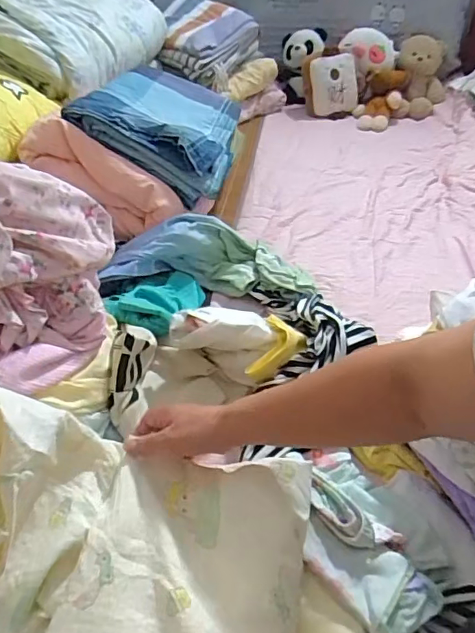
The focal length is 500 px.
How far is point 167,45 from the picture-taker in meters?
1.310

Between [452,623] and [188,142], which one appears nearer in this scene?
[452,623]

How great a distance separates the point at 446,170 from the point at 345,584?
1.100 meters

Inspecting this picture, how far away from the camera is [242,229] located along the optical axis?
1.061m

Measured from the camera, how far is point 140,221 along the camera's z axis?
0.879 meters

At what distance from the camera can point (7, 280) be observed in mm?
508

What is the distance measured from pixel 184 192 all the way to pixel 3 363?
1.596 feet

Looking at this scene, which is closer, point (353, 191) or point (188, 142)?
point (188, 142)

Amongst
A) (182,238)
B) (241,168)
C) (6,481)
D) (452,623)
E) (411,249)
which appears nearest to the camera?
(6,481)

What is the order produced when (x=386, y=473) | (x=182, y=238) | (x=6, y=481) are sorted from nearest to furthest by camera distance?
(x=6, y=481) < (x=386, y=473) < (x=182, y=238)

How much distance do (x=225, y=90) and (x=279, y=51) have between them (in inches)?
15.14

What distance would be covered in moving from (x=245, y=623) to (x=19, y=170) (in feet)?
1.623

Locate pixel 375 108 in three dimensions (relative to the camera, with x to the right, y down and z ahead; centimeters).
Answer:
(43.3, -65.4, 152.4)

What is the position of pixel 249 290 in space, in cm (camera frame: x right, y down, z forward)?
(2.1, -4.6, 87.9)

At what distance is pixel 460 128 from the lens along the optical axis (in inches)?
56.83

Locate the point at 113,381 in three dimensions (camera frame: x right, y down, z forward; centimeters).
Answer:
(-15.0, 7.8, 62.3)

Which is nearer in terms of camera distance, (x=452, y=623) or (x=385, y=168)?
(x=452, y=623)

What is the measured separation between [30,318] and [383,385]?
36.6 centimetres

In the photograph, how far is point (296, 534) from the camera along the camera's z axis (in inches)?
20.02

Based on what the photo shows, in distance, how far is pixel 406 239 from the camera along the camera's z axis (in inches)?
41.49

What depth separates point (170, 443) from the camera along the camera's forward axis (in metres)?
0.541

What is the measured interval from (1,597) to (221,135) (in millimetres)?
847

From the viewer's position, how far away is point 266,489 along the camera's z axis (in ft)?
1.763
